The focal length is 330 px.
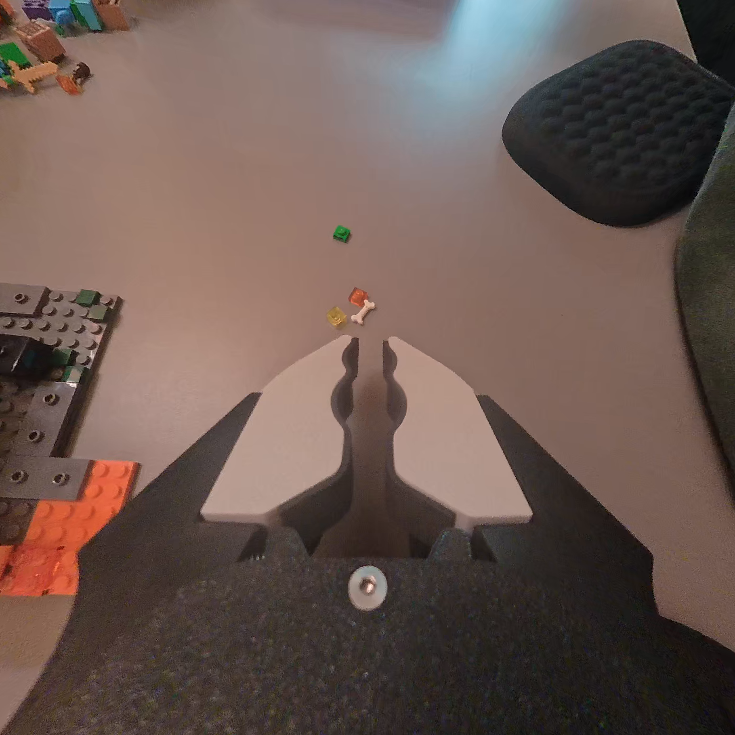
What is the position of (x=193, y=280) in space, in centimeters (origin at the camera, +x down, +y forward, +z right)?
(-4.8, 17.8, -9.4)

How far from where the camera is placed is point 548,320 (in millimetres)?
181

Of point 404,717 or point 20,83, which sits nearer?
point 404,717

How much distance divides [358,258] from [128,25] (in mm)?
272

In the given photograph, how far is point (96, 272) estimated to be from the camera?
0.18 meters

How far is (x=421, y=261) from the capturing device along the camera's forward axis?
19.0 cm

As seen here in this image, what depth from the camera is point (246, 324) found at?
171mm

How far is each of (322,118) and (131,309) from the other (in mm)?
179

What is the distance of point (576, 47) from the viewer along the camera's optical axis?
0.892ft

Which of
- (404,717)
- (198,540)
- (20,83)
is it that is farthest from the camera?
(20,83)

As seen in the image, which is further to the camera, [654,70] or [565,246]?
[654,70]

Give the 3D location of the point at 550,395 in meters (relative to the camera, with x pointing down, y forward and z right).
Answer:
(0.014, 0.165, 0.094)

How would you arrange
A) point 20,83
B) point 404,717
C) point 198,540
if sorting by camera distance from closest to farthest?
point 404,717 → point 198,540 → point 20,83

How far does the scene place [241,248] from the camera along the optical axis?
18.6 centimetres

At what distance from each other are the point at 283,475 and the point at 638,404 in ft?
0.61

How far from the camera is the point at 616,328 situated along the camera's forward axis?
0.593 feet

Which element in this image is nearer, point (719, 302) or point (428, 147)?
point (719, 302)

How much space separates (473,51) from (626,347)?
270 mm

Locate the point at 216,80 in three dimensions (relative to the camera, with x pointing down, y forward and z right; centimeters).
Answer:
(-20.7, 23.3, -10.8)

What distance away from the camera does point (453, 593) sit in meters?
0.05

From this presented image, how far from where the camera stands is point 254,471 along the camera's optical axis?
0.07m

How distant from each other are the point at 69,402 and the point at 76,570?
68mm

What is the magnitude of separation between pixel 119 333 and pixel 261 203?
0.11m
